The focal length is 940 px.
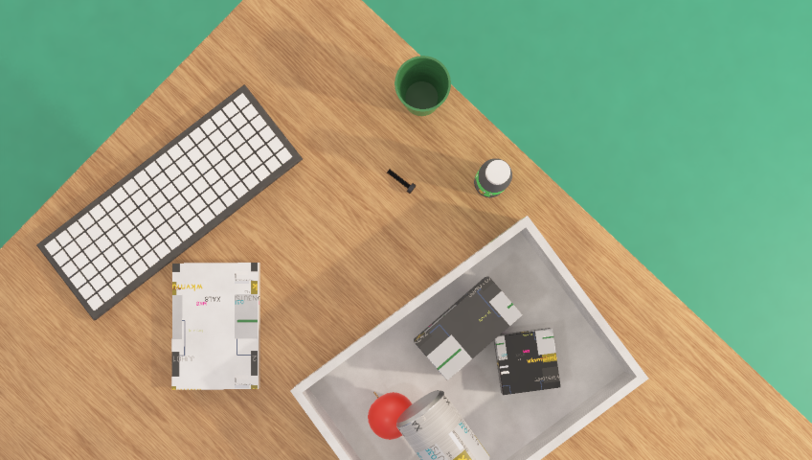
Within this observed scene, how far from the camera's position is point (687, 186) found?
1949mm

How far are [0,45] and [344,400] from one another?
3.928 ft

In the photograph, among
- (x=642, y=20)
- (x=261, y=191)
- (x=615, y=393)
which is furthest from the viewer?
(x=642, y=20)

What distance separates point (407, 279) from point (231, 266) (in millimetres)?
240

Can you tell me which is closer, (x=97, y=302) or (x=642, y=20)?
(x=97, y=302)

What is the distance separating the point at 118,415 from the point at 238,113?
0.442m

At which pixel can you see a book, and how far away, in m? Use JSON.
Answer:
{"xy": [216, 326], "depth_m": 1.274}

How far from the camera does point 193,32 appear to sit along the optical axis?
196.9 centimetres

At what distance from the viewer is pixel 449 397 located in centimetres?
128.0

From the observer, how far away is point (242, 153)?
50.57 inches

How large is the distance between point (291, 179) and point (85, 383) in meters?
0.395

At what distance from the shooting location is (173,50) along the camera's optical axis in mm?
1967

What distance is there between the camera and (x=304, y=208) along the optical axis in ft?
4.256

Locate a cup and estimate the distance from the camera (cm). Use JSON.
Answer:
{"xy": [422, 84], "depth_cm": 130.2}

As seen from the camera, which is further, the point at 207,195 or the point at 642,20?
the point at 642,20

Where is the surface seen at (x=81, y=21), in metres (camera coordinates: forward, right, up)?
(1.970, -0.678, 0.435)

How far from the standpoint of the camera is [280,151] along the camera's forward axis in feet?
4.214

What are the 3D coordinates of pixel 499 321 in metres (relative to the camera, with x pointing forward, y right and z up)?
(1.217, 0.121, -0.118)

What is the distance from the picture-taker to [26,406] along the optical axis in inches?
50.52
